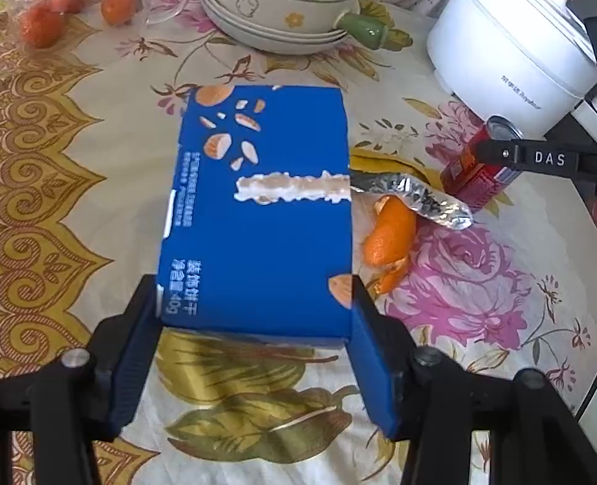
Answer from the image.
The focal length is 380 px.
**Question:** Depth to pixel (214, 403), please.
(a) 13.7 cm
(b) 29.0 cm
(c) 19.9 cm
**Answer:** (c)

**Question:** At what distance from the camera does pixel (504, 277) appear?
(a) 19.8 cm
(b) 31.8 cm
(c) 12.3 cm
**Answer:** (b)

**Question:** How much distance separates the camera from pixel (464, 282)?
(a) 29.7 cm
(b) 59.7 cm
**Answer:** (a)

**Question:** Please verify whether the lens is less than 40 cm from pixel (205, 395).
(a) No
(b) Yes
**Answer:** (b)

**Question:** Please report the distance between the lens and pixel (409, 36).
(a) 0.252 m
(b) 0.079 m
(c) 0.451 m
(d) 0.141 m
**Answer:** (c)

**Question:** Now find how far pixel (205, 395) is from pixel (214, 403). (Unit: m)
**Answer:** 0.007 m

